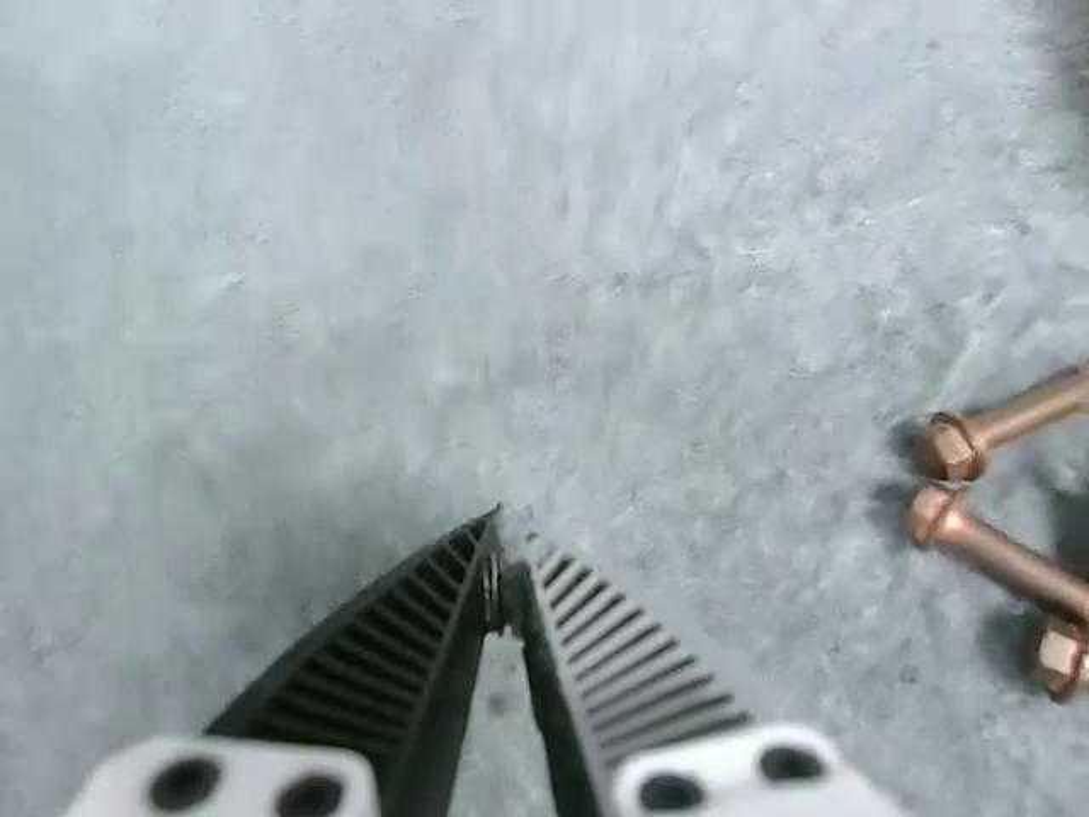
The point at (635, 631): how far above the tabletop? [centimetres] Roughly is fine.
11cm
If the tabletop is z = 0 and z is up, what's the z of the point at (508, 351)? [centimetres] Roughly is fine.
0cm
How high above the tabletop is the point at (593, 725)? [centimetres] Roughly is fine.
12cm
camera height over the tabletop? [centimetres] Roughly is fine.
21cm
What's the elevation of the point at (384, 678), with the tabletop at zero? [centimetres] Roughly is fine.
12cm
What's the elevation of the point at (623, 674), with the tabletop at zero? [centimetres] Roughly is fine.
12cm
